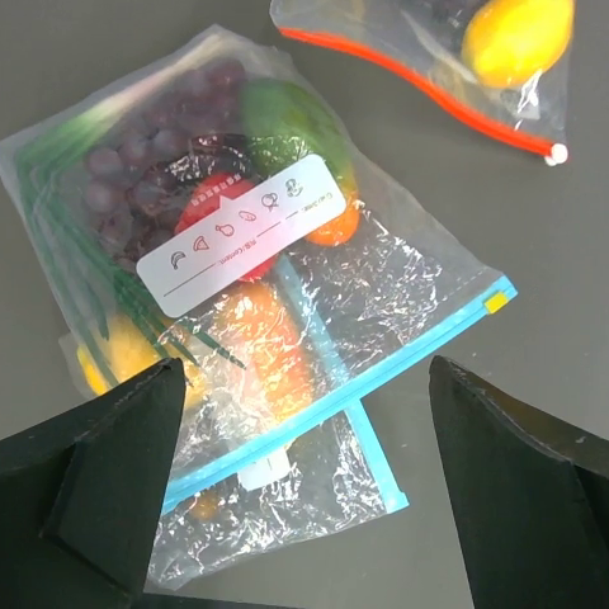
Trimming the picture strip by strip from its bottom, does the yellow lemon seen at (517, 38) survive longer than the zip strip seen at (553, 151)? yes
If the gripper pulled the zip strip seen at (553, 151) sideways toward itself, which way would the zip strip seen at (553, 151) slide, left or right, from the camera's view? left
